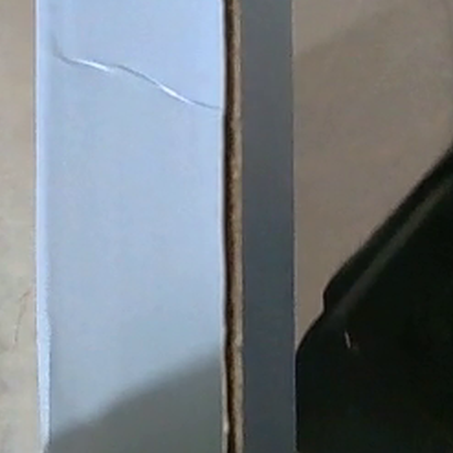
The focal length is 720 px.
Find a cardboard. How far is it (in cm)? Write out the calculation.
Location: (165, 305)
Opposite edges: (39, 277), (290, 276)
Size in pixels = √((290 - 39)² + (277 - 276)²) = 251 px
Actual size ≈ 2.7 cm
Distance from the camera = focal length · actual size / size in pixels = 720 · 2.7 / 251 = 7.7 cm
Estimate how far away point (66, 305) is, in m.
0.08
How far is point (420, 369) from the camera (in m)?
0.09
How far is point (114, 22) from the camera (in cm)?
7.6
